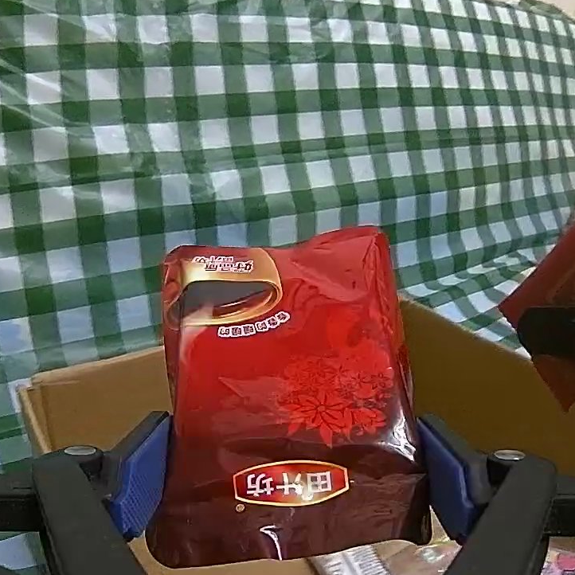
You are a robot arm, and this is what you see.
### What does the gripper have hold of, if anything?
A shiny red food packet.

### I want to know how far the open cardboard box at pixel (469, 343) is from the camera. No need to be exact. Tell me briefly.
The distance from the camera to the open cardboard box at pixel (469, 343) is 39 centimetres.

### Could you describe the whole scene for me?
Two dark gripper fingers with blue pads hold a glossy red and dark brown packet, its Chinese lettering upside down, over an open cardboard box. Behind it is a shiny green and white checked covering. Part of another red object with a dark piece against it shows at the right edge, and some light-coloured packaging is visible at the bottom.

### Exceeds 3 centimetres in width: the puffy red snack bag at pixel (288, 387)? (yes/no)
Yes.

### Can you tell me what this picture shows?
A gripper holds a shiny red packet with Chinese writing above an open cardboard box, in front of a green and white checked covering.

